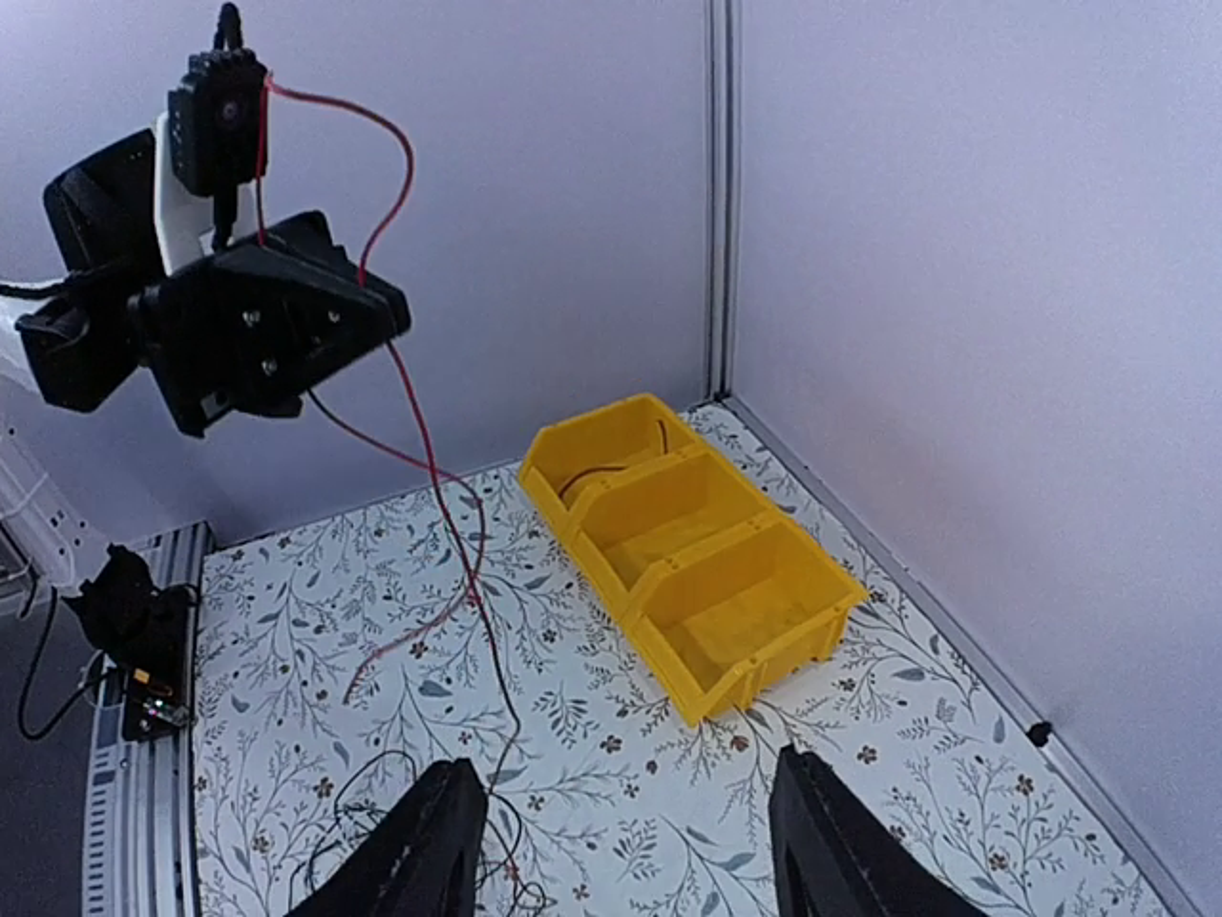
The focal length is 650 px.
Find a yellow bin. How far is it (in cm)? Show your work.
Location: (722, 593)
Edge pixels: (603, 601), (759, 491)
Apparent size = sqrt((759 - 603)^2 + (601 - 491)^2) = 191 px
Actual size ≈ 18.1 cm
Depth = focal length * actual size / apparent size = 650 * 18.1 / 191 = 61.6 cm
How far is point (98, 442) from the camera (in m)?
0.624
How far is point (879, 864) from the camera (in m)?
0.059
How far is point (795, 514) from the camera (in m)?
0.696
